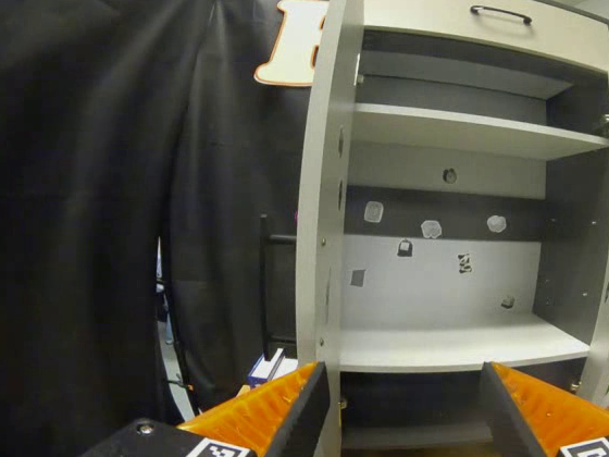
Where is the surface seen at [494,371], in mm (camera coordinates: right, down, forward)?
(77, 73, 123)

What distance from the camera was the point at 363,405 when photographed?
0.669m

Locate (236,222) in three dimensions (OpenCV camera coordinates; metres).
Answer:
(-0.174, -0.016, 0.875)

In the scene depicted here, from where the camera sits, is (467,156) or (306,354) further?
(467,156)

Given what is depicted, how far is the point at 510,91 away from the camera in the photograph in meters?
0.669

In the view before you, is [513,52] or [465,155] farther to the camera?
[465,155]

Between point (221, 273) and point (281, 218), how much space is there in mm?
228

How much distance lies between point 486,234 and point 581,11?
0.624m

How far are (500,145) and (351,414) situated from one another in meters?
0.717

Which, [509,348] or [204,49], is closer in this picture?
[509,348]

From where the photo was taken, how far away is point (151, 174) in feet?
2.421

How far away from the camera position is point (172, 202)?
0.830 metres

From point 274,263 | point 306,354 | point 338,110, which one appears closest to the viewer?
point 306,354

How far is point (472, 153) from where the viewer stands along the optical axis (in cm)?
72.8

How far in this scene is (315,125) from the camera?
0.234 meters

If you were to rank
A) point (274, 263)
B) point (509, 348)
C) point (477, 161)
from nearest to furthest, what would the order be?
point (509, 348)
point (477, 161)
point (274, 263)

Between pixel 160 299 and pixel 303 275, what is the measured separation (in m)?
0.769

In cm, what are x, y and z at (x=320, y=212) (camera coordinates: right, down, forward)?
(1.1, -1.2, 24.5)

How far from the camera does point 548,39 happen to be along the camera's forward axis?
1.349 ft

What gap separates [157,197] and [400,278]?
1.977 feet

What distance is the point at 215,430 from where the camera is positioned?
0.313 ft

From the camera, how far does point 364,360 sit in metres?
0.540

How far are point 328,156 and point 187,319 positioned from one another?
0.788m
